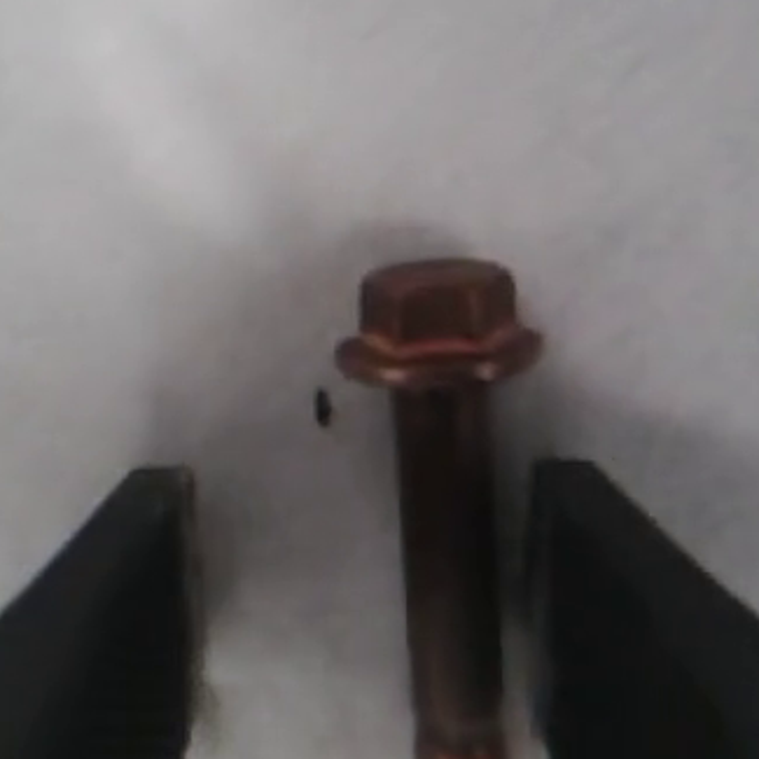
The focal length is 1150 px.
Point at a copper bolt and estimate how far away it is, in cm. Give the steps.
Position in the image: (444, 496)
Edge pixels: (413, 724), (444, 260)
Size in the image = √((444 - 413)² + (724 - 260)²) = 465 px
Physical size ≈ 4.9 cm
Distance from the camera = focal length · physical size / size in the image = 1150 · 4.9 / 465 = 12.1 cm
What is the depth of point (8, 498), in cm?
12.8
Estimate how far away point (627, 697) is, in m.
0.084
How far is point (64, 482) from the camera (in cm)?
12.7
